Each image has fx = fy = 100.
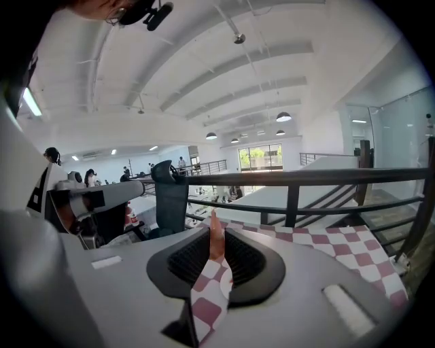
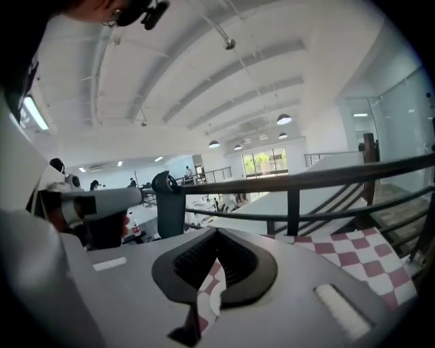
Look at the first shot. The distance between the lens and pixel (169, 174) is 63 centimeters.
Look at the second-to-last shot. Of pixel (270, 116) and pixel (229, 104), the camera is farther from pixel (270, 116).
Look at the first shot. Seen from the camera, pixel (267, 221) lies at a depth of 189 centimeters.
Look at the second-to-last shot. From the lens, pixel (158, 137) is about 383 centimeters away.
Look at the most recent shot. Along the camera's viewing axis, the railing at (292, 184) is 41 centimeters out.
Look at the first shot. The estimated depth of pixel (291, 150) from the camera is 497 centimeters.
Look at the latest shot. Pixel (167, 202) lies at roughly 75 centimeters from the camera.
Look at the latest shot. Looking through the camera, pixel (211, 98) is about 321 centimeters away.
